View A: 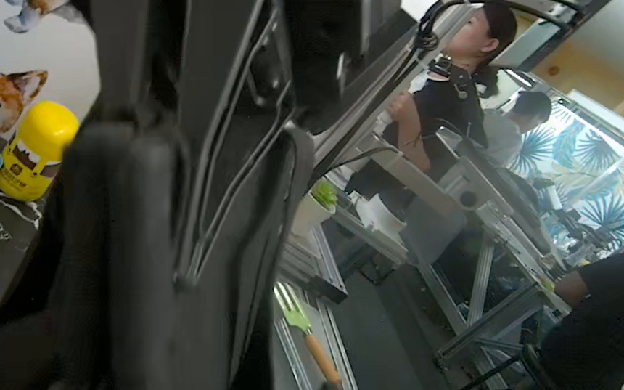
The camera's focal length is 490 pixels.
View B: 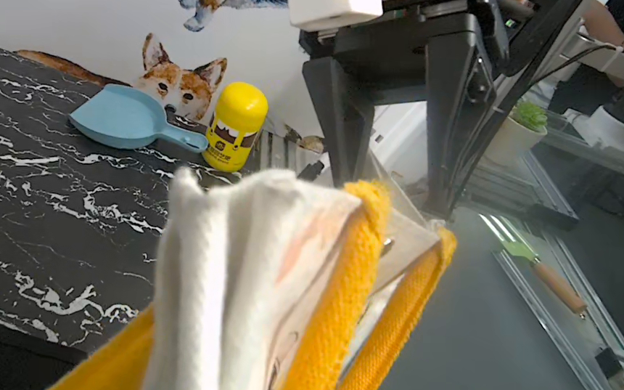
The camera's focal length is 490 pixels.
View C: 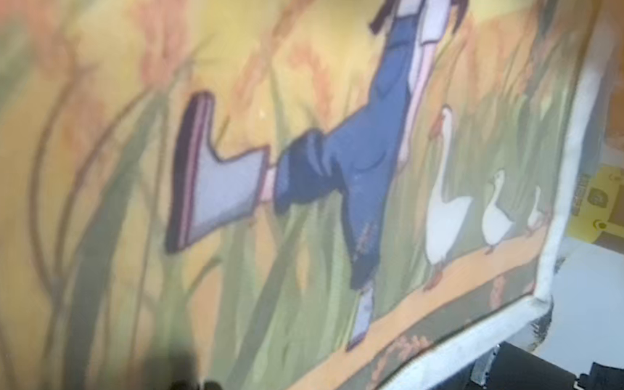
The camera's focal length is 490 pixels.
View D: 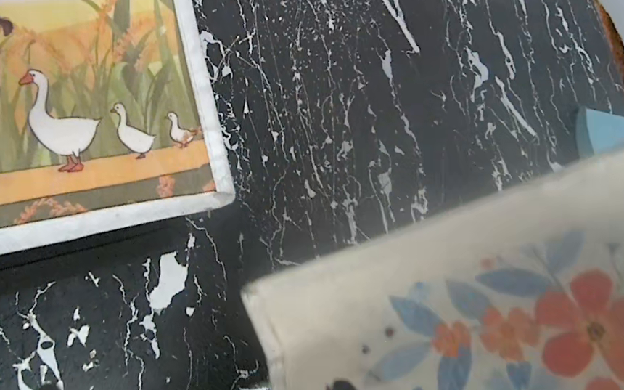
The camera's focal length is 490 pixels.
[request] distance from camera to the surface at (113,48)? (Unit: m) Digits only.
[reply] 0.312
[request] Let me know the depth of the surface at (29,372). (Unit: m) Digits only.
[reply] 0.275
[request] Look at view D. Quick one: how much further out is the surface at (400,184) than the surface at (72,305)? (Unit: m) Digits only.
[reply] 0.171
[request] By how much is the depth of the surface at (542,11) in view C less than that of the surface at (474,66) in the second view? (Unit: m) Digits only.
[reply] 0.070
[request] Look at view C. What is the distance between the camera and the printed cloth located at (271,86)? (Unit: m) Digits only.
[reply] 0.090
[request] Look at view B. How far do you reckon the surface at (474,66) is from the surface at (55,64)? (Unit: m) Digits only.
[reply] 0.762
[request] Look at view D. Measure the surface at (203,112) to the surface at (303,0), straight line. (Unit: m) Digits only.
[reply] 0.169
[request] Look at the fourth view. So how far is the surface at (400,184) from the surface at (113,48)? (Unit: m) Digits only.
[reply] 0.273
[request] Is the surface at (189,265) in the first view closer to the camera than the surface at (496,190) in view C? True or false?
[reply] True.
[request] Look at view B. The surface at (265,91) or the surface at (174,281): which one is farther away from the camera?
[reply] surface at (265,91)
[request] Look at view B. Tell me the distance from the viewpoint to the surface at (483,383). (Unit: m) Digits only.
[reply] 0.680
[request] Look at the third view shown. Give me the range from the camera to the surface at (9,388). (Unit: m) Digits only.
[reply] 0.066
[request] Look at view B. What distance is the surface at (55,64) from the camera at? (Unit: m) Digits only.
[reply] 0.777
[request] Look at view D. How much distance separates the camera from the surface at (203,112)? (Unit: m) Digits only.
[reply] 0.330
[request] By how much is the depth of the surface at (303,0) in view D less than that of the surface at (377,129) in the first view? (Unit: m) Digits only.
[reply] 0.382
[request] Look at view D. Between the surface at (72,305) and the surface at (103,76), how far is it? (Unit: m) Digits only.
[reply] 0.142
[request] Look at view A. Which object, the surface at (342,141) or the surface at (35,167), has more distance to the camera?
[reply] surface at (342,141)
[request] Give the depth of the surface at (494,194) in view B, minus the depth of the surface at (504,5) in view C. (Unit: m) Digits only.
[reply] 0.867
